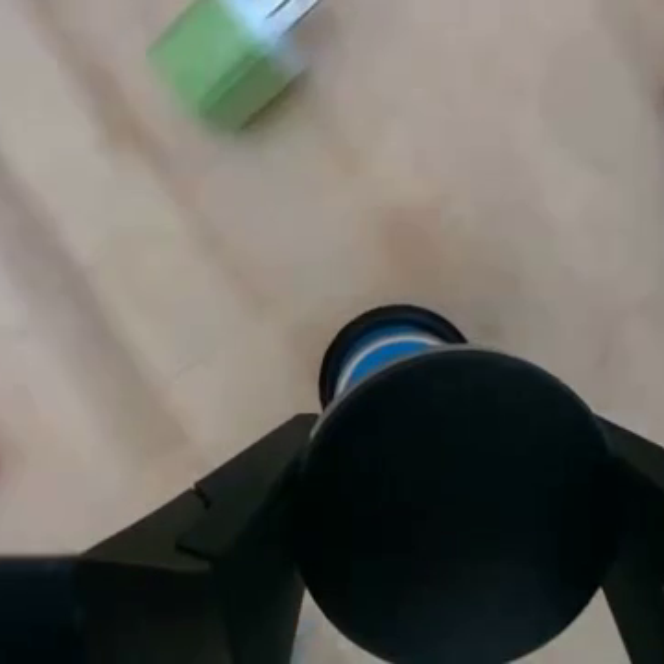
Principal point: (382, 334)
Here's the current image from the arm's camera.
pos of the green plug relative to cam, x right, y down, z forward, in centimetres -4.5, -7.7, 16.7
